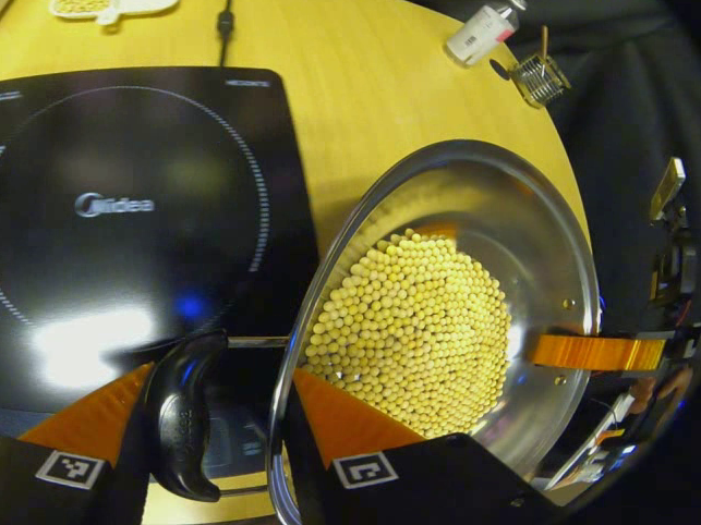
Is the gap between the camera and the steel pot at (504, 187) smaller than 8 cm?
no
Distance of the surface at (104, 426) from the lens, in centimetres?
7.4
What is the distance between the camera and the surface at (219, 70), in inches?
7.8
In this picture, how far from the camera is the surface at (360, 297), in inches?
7.6
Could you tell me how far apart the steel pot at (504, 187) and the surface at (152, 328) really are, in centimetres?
22.0
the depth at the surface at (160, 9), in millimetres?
176
